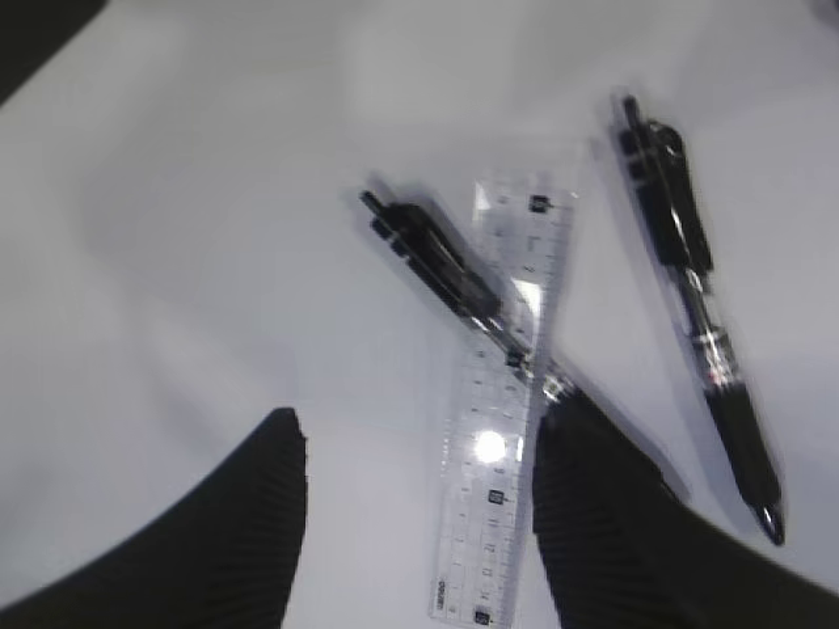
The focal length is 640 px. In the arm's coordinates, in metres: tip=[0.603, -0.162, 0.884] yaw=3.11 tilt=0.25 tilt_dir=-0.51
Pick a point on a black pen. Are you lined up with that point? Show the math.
Black pen: pixel (650, 144)
Spot straight below the gripper: (471, 288)
Gap right in the picture ~ 0.049 m
Gap up in the picture ~ 0.045 m
Picture right, in the arm's axes = (cos(yaw), sin(yaw)) = (cos(3.11), sin(3.11)) = (-1.000, 0.032)
Picture up, in the arm's axes = (-sin(yaw), cos(yaw)) = (-0.032, -1.000)
Move = gap right * picture right + gap up * picture up = 0.049 * (-1.000, 0.032) + 0.045 * (-0.032, -1.000) = (-0.050, -0.043) m
Goal = tip + move = (0.603, -0.162) + (-0.050, -0.043) = (0.553, -0.205) m
Distance to move = sqrt((-0.050)**2 + (-0.043)**2) = 0.066 m
Lined up (within 0.02 m)? 0.066 >= 0.02, so no
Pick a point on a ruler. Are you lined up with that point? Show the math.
Ruler: pixel (519, 235)
Spot straight below the gripper: (471, 288)
Gap right in the picture ~ 0.014 m
Gap up in the picture ~ 0.018 m
Picture right, in the arm's axes = (cos(yaw), sin(yaw)) = (cos(3.11), sin(3.11)) = (-1.000, 0.032)
Picture up, in the arm's axes = (-sin(yaw), cos(yaw)) = (-0.032, -1.000)
Move = gap right * picture right + gap up * picture up = 0.014 * (-1.000, 0.032) + 0.018 * (-0.032, -1.000) = (-0.015, -0.018) m
Goal = tip + move = (0.603, -0.162) + (-0.015, -0.018) = (0.588, -0.180) m
Distance to move = sqrt((-0.015)**2 + (-0.018)**2) = 0.023 m
Lined up (within 0.02 m)? 0.023 >= 0.02, so no
